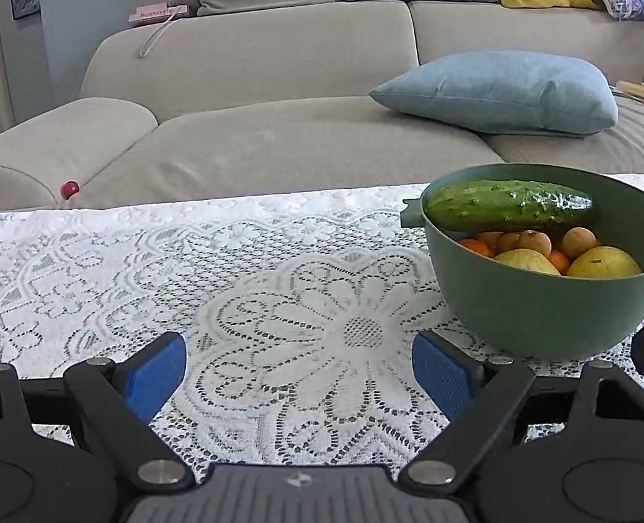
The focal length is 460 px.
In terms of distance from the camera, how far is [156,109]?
1.186m

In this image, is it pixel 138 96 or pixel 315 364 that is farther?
pixel 138 96

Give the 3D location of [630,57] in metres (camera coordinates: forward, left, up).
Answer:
(1.151, -1.032, 0.644)

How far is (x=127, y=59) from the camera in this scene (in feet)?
3.781

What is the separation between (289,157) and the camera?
2.231ft

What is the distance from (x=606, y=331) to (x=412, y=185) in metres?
0.365

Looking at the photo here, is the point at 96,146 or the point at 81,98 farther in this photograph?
the point at 81,98

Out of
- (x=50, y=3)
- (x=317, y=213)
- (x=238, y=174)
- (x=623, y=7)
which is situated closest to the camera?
(x=317, y=213)

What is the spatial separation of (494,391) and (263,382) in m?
0.212

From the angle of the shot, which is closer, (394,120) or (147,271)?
(147,271)

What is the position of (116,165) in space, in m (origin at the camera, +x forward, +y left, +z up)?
(0.766, 0.375, 0.172)

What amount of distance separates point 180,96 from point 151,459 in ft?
4.164

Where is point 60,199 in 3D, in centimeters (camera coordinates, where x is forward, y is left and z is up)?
(69.3, 44.8, 10.1)

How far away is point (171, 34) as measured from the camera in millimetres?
1155

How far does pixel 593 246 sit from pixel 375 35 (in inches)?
41.65

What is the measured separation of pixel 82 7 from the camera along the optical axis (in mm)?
1231

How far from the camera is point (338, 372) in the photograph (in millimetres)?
286

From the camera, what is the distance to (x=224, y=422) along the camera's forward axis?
253 mm

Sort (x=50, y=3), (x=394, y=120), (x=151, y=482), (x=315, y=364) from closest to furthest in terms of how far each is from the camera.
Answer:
(x=151, y=482) → (x=315, y=364) → (x=394, y=120) → (x=50, y=3)

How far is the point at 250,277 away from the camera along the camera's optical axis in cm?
39.7

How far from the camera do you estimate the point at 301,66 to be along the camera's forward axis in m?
1.162

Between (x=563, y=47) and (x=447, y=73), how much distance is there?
708 millimetres

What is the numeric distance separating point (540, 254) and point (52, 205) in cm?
72.4
